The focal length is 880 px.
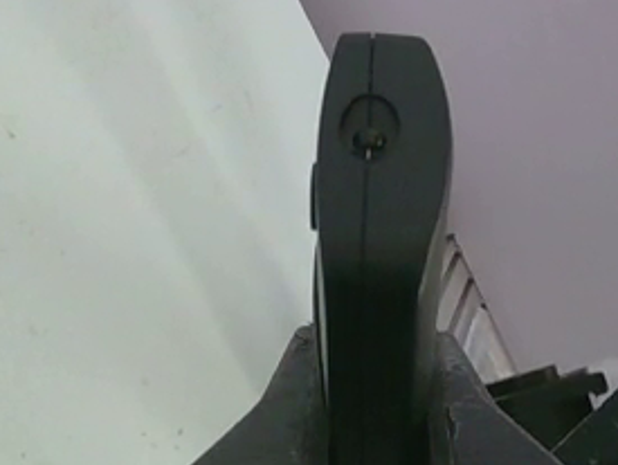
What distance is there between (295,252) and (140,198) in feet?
0.479

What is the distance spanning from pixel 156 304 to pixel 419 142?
0.351m

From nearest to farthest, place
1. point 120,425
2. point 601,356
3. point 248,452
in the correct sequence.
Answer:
point 248,452, point 120,425, point 601,356

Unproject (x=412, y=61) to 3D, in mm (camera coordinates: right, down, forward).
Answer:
(12, -19, 96)

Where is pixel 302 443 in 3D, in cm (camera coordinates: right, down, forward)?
(-0.1, 2.4, 10.1)

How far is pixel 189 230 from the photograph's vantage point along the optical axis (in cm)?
47.6

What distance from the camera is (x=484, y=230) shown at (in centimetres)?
81.5

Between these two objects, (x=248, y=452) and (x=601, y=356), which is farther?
(x=601, y=356)

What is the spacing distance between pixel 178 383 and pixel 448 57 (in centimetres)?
44.5

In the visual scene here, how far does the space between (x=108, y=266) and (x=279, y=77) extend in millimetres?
267

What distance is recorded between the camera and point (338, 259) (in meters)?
0.089

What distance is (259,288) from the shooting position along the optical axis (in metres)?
0.518

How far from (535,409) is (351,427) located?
41.5cm

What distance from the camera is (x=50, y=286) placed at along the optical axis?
1.240ft

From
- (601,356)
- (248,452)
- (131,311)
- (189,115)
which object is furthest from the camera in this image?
(601,356)

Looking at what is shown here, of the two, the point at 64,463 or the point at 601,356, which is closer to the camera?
the point at 64,463

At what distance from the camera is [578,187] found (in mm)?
767

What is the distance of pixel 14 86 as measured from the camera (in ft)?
1.310

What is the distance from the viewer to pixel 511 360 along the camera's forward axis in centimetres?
85.6

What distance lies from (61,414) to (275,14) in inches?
15.57

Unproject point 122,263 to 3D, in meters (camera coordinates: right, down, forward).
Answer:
(-0.086, 0.015, 0.422)

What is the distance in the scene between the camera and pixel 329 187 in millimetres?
91

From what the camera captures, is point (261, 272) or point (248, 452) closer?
point (248, 452)
